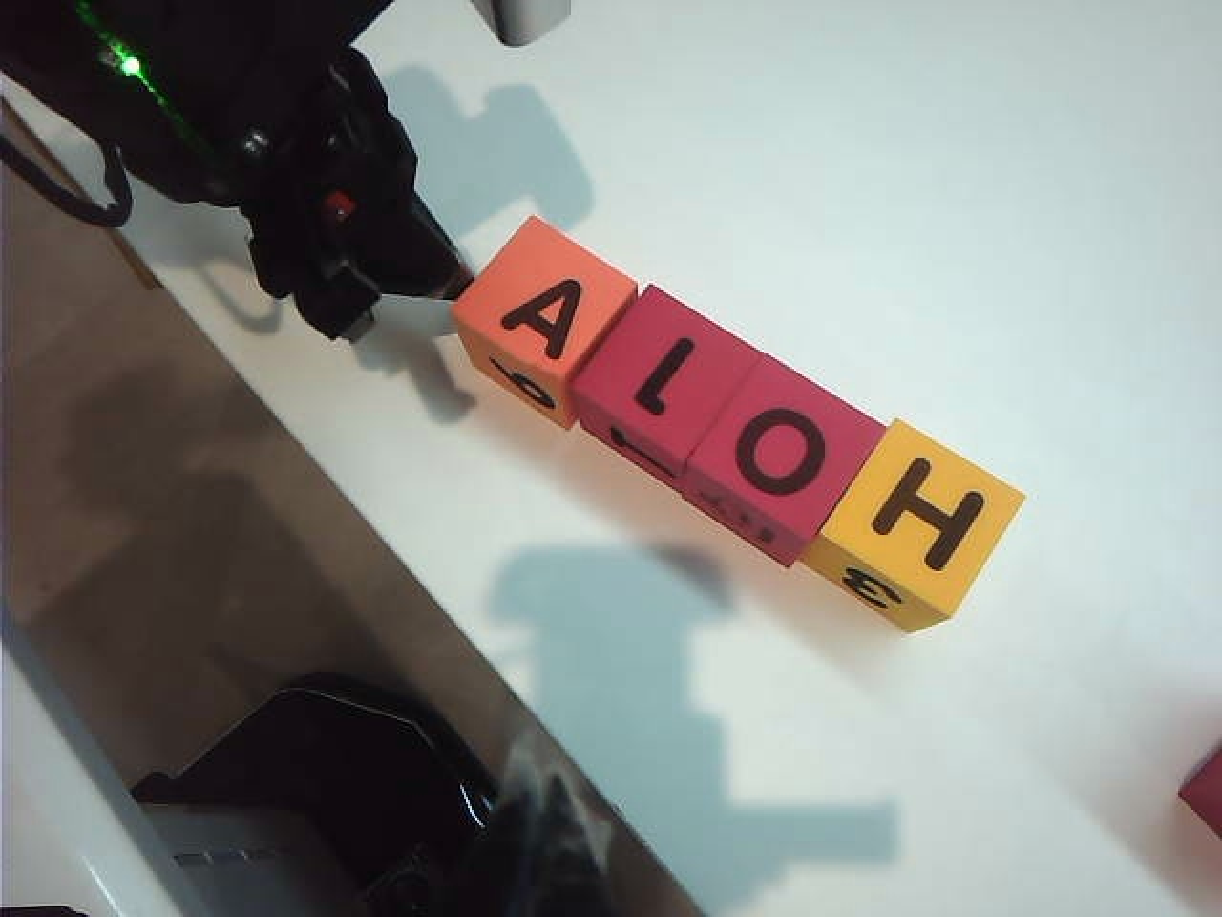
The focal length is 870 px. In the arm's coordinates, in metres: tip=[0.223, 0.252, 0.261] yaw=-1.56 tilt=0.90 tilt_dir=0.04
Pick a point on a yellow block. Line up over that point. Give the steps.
Yellow block: at (919, 520)
Spot straight below the gripper: (619, 780)
Error right in the picture ≈ 0.100 m
Error up in the picture ≈ 0.084 m
Picture right, in the arm's axes = (cos(yaw), sin(yaw)) = (cos(-1.56), sin(-1.56)) = (0.011, -1.000)
Picture up, in the arm's axes = (-sin(yaw), cos(yaw)) = (1.000, 0.011)
Move = error right × picture right + error up × picture up = 0.100 × (0.011, -1.000) + 0.084 × (1.000, 0.011) = (0.085, -0.099) m
New position = tip + move = (0.223, 0.252) + (0.085, -0.099) = (0.308, 0.153) m
Length of the move = √(0.085² + (-0.099)²) = 0.130 m
Lined up to begin with (within 0.02 m)? 0.130 ≥ 0.02, so no
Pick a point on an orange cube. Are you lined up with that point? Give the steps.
Orange cube: at (545, 300)
Spot straight below the gripper: (619, 780)
Error right in the picture ≈ -0.029 m
Error up in the picture ≈ 0.164 m
Picture right, in the arm's axes = (cos(yaw), sin(yaw)) = (cos(-1.56), sin(-1.56)) = (0.011, -1.000)
Picture up, in the arm's axes = (-sin(yaw), cos(yaw)) = (1.000, 0.011)
Move = error right × picture right + error up × picture up = -0.029 × (0.011, -1.000) + 0.164 × (1.000, 0.011) = (0.164, 0.031) m
New position = tip + move = (0.223, 0.252) + (0.164, 0.031) = (0.387, 0.283) m
Length of the move = √(0.164² + 0.031²) = 0.167 m
Lined up (within 0.02 m)? 0.167 ≥ 0.02, so no
